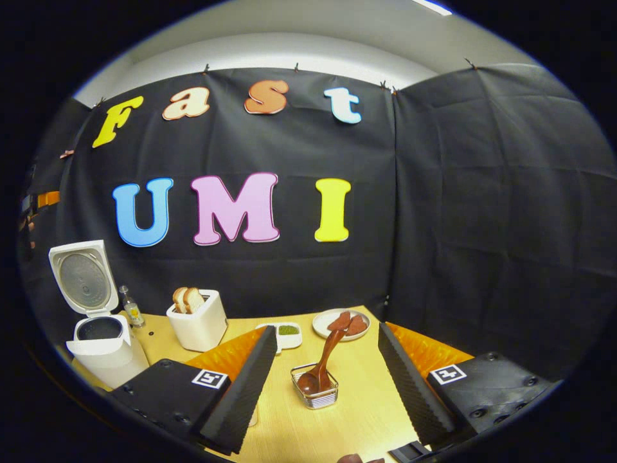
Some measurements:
Q: How far does the small divided dish near (285, 334) lie from the point of view of this shot? (in centimetres) Return JSON.
A: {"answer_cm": 59.8}
Q: distance from camera to the spot at (170, 170)? (in centimetres) Return JSON.
A: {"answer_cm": 70.0}
Q: i need the depth for the toaster near (198, 321)
(in centimetres) Return JSON.
A: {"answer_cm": 46.3}
Q: What's the distance to the wooden spoon near (323, 363) from the camera position? (in centimetres) Return JSON.
A: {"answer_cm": 33.8}
Q: Work out how far the spot at (353, 107) is from the camera's viewpoint. (in centimetres) Return JSON.
A: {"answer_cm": 85.2}
